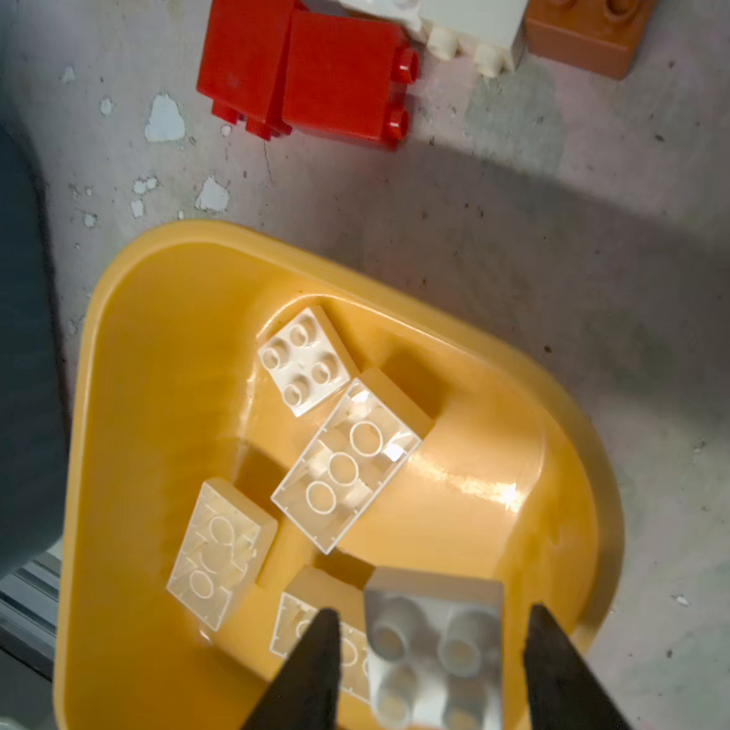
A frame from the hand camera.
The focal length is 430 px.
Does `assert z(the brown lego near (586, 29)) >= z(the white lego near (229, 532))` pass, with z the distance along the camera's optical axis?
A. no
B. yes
A.
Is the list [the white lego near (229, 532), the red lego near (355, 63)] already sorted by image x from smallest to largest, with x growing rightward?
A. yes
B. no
A.
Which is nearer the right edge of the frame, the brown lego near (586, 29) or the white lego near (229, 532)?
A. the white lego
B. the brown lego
B.
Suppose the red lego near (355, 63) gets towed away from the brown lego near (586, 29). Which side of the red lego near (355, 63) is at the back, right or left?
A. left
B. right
B.
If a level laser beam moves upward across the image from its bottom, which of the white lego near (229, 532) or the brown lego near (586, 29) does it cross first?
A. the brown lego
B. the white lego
B.
